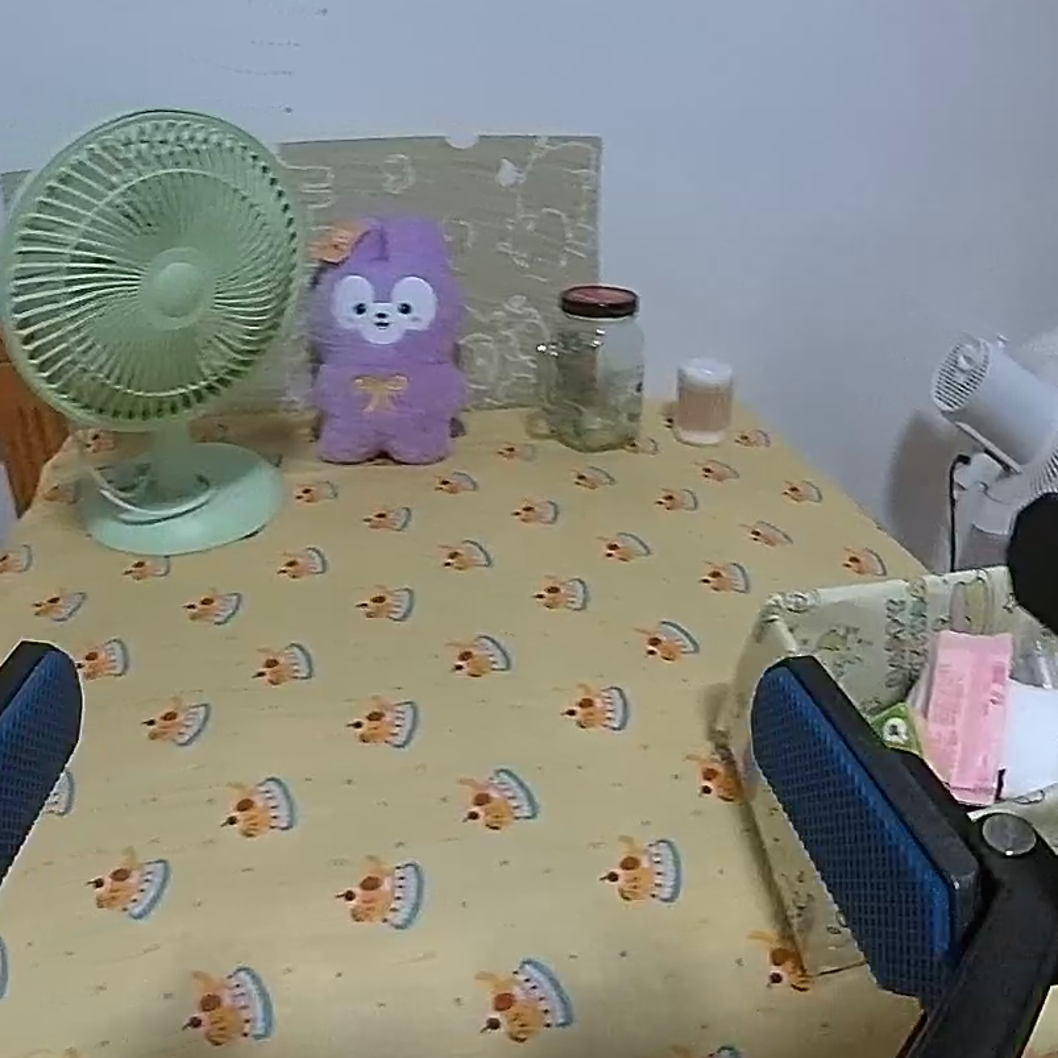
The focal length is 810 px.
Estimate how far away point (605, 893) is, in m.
0.306
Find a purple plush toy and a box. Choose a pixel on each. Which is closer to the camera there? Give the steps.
Purple plush toy: at (386, 348), depth ≈ 70.2 cm
Box: at (864, 644), depth ≈ 34.7 cm
Comparison: 34.7 < 70.2
Closer: box
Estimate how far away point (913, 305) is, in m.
0.845
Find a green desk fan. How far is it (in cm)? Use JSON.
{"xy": [153, 328], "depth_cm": 48.9}
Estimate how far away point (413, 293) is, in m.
0.715
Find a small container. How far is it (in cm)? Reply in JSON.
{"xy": [706, 401], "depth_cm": 72.7}
